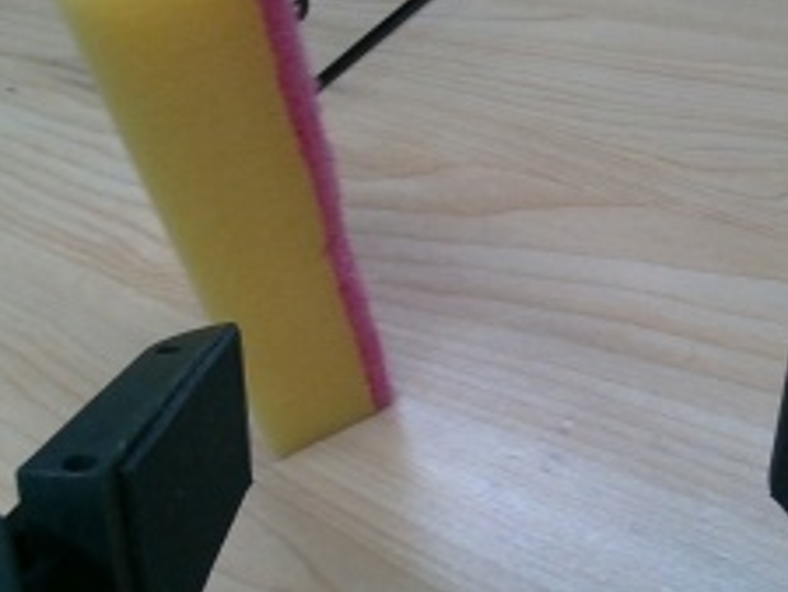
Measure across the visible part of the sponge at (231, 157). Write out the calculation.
Physical size ≈ 2.8 cm
Edges: (152, 195), (317, 117)
Apparent size = sqrt((317 - 152)^2 + (195 - 117)^2) = 183 px
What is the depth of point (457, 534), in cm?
15.6
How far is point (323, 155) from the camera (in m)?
0.124
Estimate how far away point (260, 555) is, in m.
0.158
